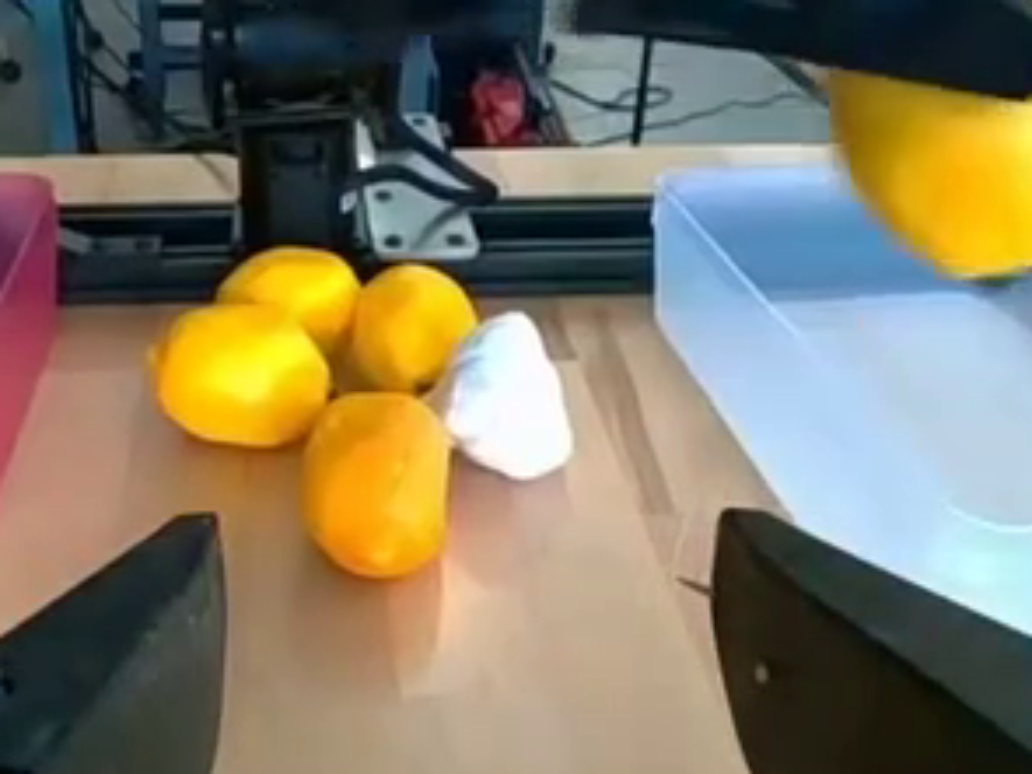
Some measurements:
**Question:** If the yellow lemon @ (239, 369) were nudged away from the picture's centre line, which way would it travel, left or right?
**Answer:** Left.

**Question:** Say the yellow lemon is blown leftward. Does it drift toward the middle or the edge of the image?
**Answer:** The edge.

